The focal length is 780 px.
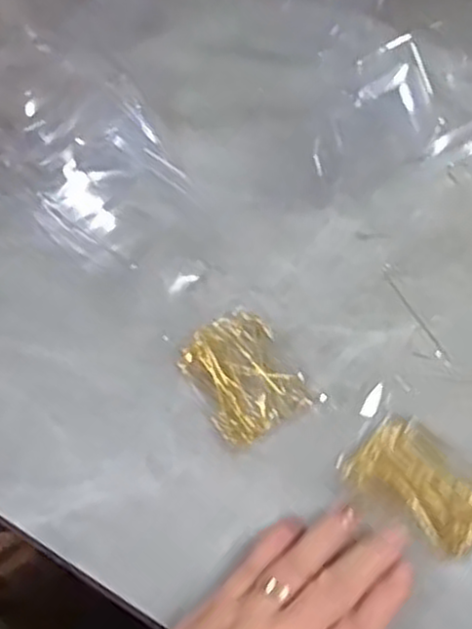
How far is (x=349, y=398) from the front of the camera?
410 millimetres

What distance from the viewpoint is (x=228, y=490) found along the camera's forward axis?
393mm

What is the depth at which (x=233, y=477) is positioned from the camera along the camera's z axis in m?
0.40

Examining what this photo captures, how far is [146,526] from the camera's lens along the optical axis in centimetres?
38.4

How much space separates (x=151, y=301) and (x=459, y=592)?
227mm

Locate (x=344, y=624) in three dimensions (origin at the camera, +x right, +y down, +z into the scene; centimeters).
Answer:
(4.8, 13.7, 33.0)

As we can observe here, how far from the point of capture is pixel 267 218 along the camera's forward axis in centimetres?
47.1

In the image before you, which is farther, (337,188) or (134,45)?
(134,45)

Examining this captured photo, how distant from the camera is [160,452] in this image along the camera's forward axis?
0.40 meters

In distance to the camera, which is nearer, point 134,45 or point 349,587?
point 349,587

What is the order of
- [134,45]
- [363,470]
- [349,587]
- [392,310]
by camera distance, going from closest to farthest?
[349,587]
[363,470]
[392,310]
[134,45]

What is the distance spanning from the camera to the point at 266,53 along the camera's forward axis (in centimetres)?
53.9

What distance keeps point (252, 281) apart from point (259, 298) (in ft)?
0.04

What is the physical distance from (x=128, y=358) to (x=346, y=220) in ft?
0.51

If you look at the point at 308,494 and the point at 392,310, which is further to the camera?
the point at 392,310

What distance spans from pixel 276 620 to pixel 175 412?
128 mm

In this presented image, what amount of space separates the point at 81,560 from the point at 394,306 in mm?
216

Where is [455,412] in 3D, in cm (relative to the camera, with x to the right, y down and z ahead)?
(11.5, 5.2, 40.0)

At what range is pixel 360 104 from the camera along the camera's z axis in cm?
51.2

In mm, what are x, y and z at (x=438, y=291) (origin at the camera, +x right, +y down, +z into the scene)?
(114, -12, 438)

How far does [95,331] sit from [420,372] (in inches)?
7.25

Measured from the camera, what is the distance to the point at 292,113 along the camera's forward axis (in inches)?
20.28

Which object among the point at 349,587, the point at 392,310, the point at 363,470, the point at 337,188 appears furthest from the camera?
the point at 337,188
